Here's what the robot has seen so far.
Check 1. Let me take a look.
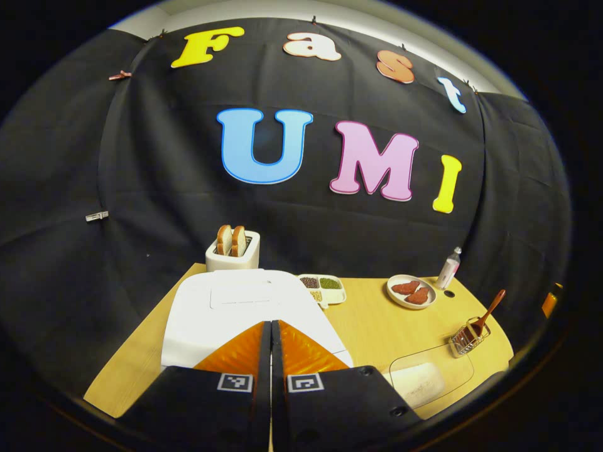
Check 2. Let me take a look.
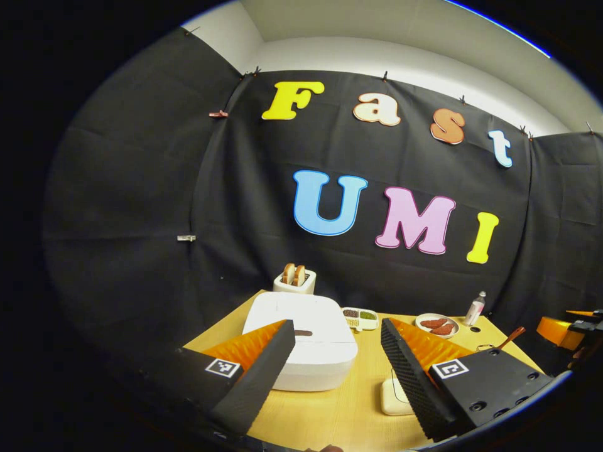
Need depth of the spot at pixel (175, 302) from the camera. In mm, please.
Approximately 791 millimetres.
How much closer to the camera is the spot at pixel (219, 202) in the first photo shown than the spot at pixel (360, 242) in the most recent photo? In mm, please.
192 millimetres.
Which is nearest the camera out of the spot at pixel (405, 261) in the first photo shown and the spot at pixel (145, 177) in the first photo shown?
The spot at pixel (145, 177) in the first photo shown.
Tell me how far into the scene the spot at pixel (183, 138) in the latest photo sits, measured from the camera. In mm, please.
Approximately 750 millimetres.
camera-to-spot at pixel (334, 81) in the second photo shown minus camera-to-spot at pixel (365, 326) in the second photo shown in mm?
Approximately 205 millimetres.
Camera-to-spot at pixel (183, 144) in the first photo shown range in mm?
Approximately 570 millimetres.
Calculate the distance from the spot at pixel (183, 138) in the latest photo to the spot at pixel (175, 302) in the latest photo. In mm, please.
Approximately 880 millimetres.
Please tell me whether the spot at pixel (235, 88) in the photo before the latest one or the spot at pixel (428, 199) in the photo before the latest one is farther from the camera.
The spot at pixel (428, 199) in the photo before the latest one.
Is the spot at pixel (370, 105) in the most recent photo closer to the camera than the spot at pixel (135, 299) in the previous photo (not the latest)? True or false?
False.
